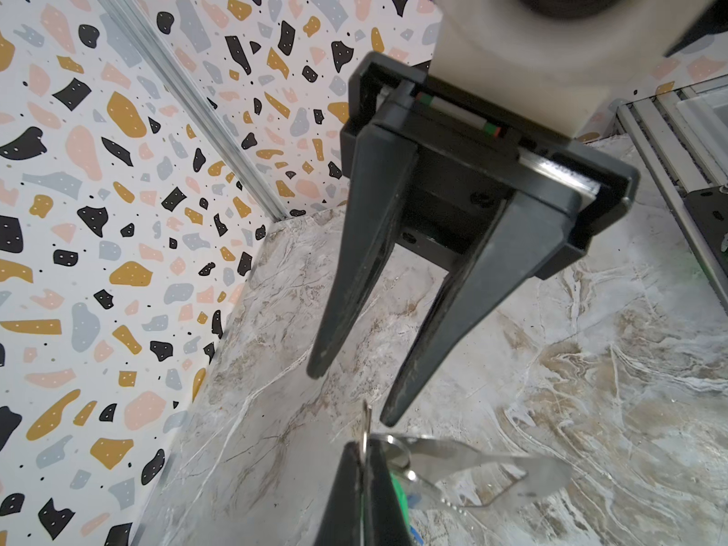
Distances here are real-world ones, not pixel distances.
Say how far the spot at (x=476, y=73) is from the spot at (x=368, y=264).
about 65 millimetres

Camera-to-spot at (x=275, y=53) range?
about 558 millimetres

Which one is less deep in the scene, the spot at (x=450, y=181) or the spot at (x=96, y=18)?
the spot at (x=450, y=181)

